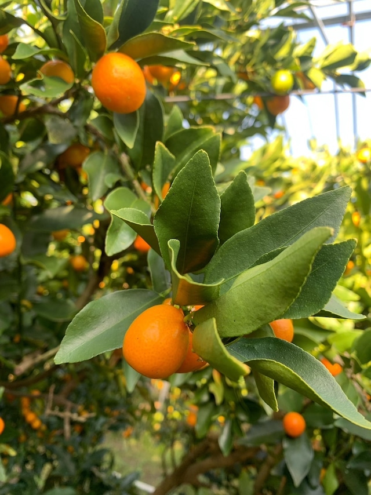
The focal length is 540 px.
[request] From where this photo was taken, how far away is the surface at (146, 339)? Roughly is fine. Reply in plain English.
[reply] Around 23 cm.
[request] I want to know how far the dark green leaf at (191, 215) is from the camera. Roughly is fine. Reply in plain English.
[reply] Around 24 cm.
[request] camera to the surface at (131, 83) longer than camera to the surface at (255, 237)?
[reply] yes
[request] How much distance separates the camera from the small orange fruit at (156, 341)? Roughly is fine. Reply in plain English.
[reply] 23 cm, roughly.
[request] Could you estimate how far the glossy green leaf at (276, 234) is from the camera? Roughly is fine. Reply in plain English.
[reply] The depth is 24 cm.
